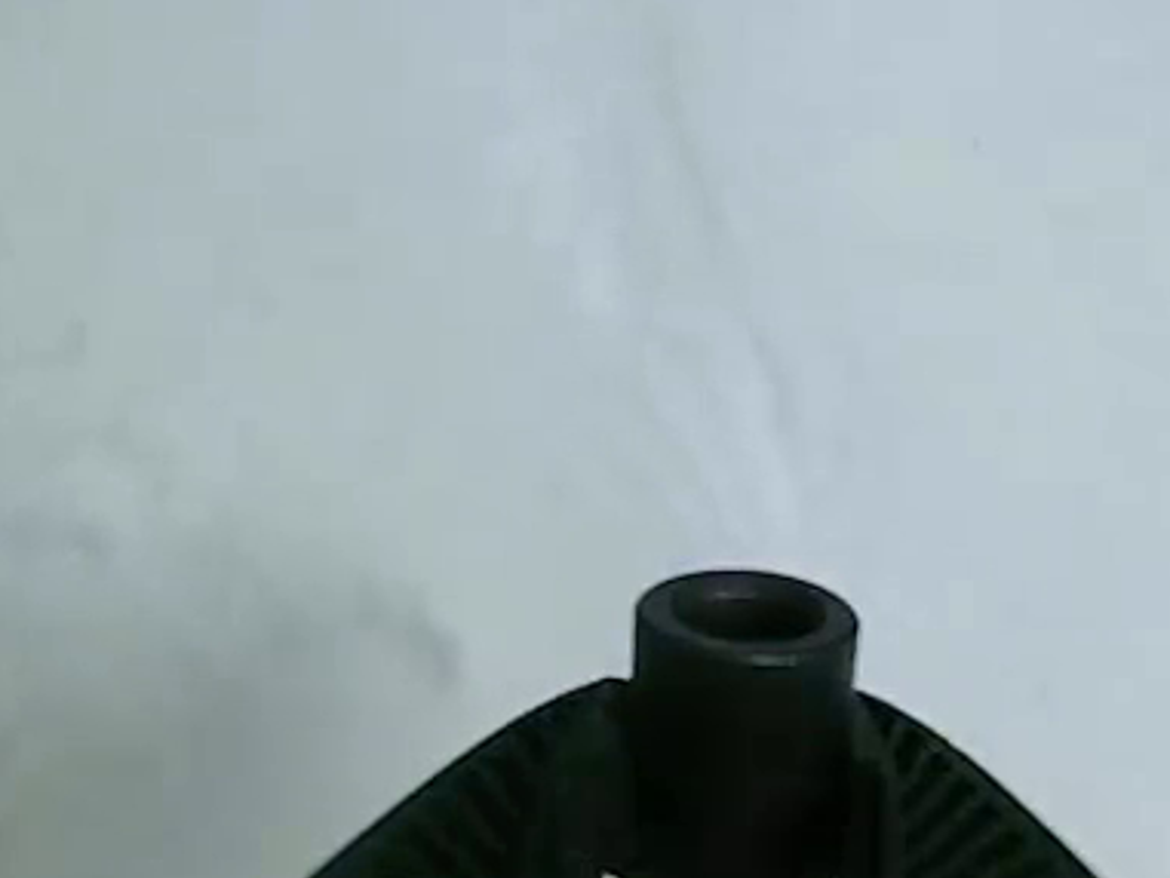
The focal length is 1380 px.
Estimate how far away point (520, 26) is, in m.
0.27
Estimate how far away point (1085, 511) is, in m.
0.25
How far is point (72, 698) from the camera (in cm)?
23.8
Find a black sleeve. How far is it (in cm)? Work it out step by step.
Position in the image: (738, 775)
Opposite edges: (637, 795), (852, 804)
Span in the image = sqrt((852 - 637)^2 + (804 - 795)^2) = 215 px
True span: about 2.1 cm
Distance = focal length * true span / span in the image = 1380 * 2.1 / 215 = 13.5 cm
